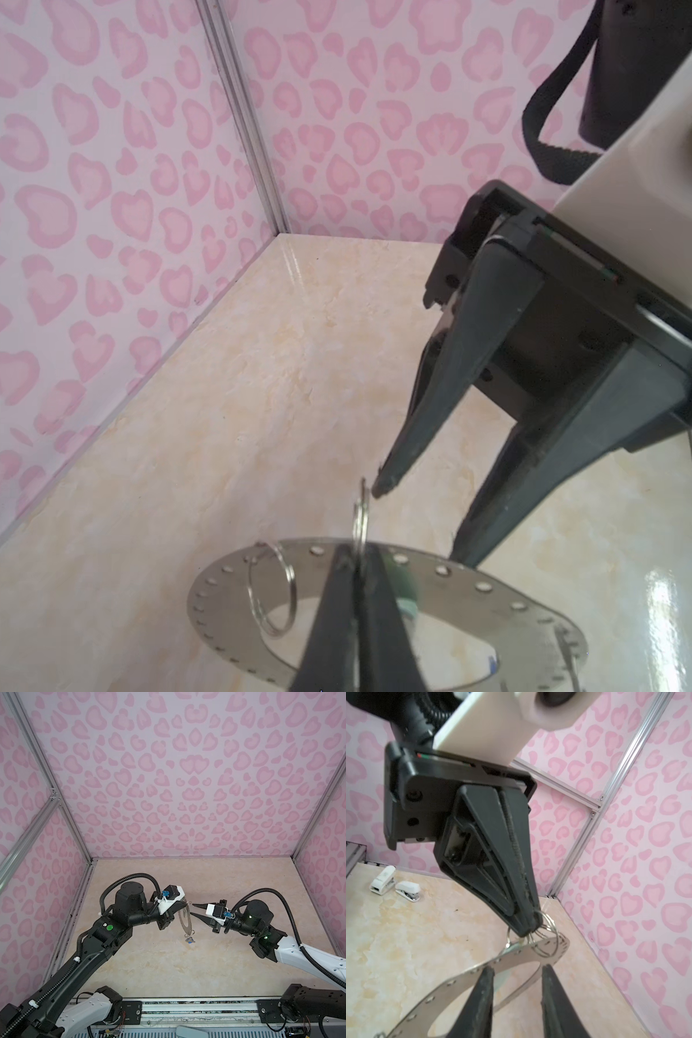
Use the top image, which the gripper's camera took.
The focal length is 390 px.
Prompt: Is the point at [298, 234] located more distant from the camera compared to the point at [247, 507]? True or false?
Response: true

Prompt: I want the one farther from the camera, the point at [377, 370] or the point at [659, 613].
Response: the point at [377, 370]

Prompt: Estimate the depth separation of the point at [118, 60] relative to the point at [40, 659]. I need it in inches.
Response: 6.8 inches

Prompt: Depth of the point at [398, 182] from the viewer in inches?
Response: 29.6 inches

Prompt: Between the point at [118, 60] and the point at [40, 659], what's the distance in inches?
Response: 26.9 inches

